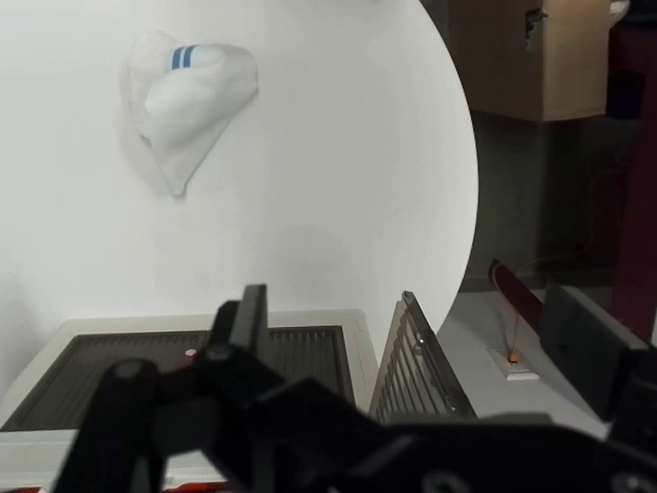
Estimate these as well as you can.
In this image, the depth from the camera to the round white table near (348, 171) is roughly 72.0 centimetres.
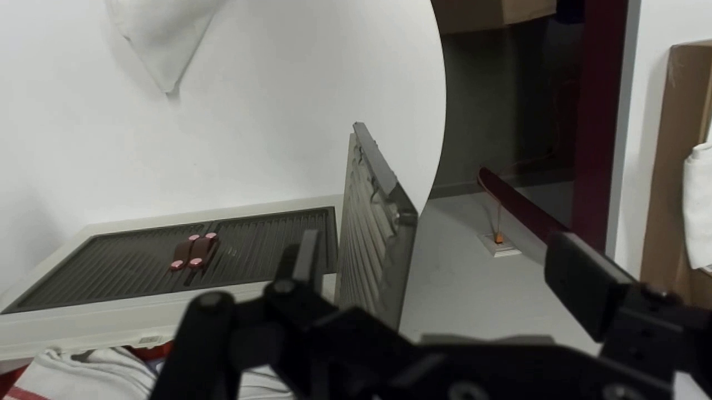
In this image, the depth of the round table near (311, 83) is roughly 64.8 centimetres.
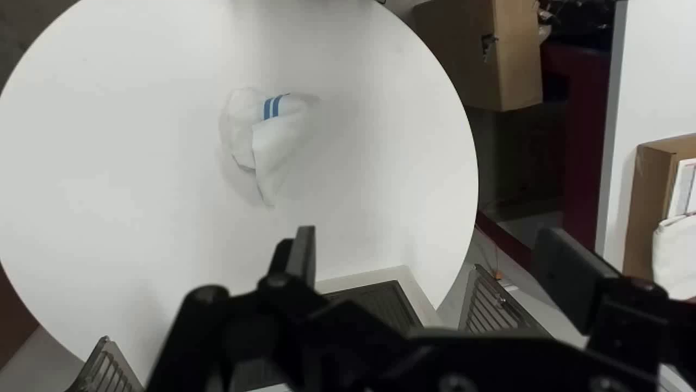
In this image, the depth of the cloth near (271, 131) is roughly 66.4 centimetres.
